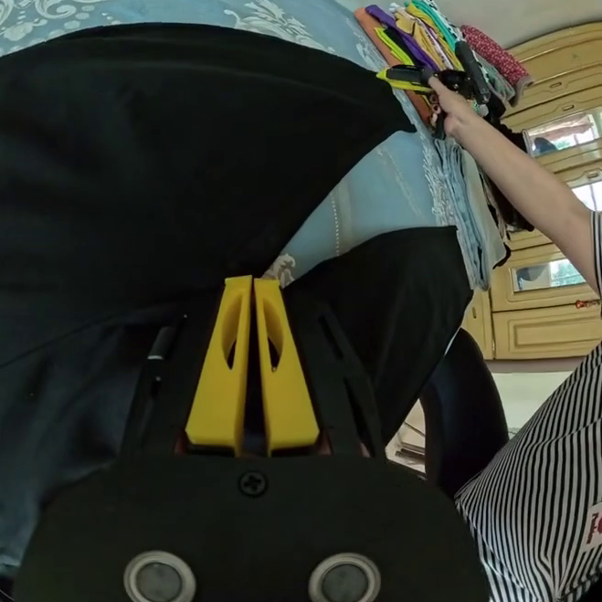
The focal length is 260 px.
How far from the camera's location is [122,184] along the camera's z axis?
18.3cm

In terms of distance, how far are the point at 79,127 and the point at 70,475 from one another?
0.312 meters

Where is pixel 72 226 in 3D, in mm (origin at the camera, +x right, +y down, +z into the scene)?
(-188, -63, 152)

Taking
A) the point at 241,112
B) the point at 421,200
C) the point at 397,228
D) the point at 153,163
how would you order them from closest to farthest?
1. the point at 153,163
2. the point at 241,112
3. the point at 397,228
4. the point at 421,200

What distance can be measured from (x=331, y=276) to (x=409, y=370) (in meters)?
0.268

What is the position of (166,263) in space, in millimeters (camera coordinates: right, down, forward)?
(-121, -34, 210)

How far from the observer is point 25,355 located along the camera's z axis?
0.381 ft

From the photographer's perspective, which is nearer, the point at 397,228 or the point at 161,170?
the point at 161,170

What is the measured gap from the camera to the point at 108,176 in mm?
173

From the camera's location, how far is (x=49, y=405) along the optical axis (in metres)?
0.121

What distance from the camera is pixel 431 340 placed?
1.780 ft

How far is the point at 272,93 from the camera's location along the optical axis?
315 millimetres

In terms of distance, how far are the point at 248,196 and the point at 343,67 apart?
0.522 m

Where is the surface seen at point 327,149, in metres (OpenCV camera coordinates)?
(0.052, -0.247, 0.383)

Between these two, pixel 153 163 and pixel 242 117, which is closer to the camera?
pixel 153 163

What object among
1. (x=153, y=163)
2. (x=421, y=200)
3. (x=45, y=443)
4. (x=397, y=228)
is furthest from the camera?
(x=421, y=200)

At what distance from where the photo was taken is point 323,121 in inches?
15.15

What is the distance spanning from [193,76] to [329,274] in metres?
0.320

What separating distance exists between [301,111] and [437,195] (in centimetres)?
56.4

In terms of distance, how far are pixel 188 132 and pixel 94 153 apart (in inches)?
4.21

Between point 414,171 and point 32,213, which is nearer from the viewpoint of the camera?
point 32,213

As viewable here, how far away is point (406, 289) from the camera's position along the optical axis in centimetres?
48.1

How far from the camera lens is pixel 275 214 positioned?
0.301 meters
